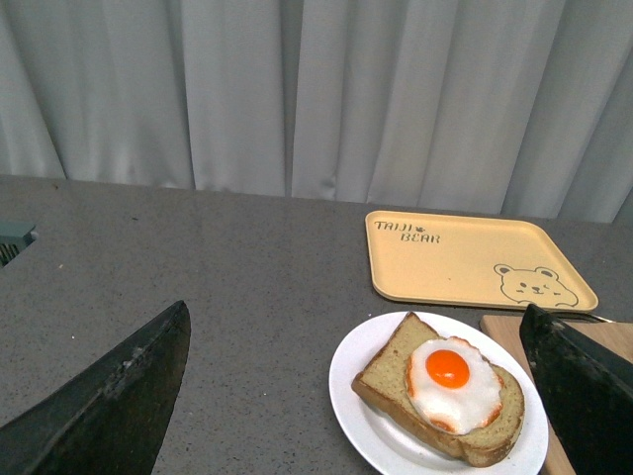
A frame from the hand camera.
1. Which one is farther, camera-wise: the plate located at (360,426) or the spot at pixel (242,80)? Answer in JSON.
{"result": "spot at pixel (242,80)"}
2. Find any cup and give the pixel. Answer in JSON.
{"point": null}
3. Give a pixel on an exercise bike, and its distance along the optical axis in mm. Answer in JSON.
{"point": null, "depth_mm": null}
